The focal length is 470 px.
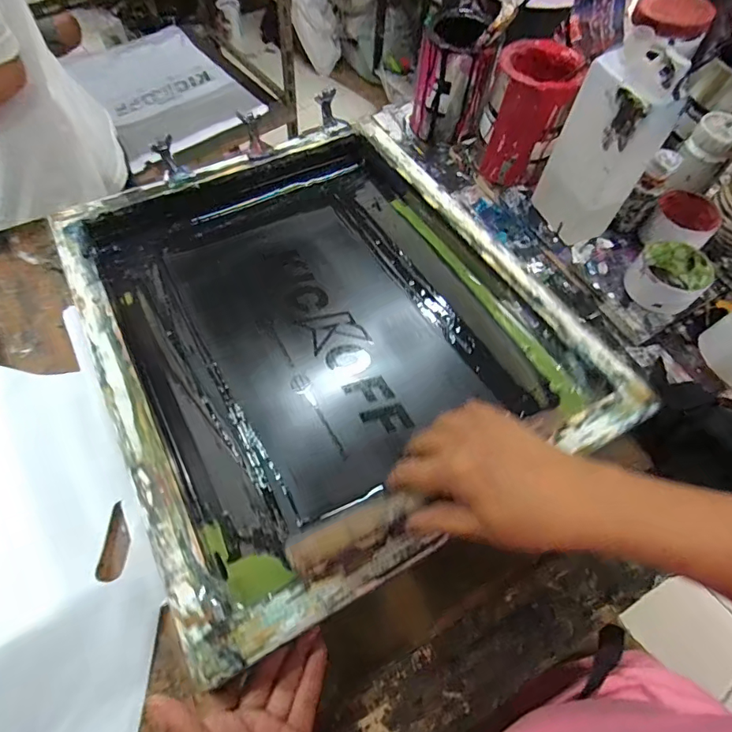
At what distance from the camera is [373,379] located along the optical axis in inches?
19.62

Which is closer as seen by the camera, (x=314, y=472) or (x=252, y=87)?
(x=314, y=472)

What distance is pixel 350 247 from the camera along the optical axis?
23.94 inches

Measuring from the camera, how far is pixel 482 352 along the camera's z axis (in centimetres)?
52.1

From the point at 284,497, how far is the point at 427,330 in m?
0.241

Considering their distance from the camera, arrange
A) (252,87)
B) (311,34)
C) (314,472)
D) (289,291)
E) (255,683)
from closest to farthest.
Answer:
(255,683)
(314,472)
(289,291)
(252,87)
(311,34)

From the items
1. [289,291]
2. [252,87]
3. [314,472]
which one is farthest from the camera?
[252,87]

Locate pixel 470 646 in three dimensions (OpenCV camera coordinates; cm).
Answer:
(9.2, 24.6, 40.9)

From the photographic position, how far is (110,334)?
48.2 cm

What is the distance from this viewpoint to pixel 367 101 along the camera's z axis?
7.369ft

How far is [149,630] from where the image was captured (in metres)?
0.403

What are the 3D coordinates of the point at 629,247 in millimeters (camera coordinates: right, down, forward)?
(349, -157, 618)

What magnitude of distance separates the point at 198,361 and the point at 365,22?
2.234 m

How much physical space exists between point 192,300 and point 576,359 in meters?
0.438

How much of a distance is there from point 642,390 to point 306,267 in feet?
1.301

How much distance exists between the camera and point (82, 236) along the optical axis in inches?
22.20

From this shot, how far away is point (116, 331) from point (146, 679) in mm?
322

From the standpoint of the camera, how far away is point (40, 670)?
14.90 inches

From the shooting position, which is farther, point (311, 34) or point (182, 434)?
point (311, 34)

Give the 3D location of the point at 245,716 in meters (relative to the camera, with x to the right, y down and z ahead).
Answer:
(-0.087, 0.254, 0.337)

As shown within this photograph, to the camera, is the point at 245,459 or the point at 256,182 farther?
the point at 256,182

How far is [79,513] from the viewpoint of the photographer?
17.21 inches

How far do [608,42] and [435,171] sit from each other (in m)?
0.272
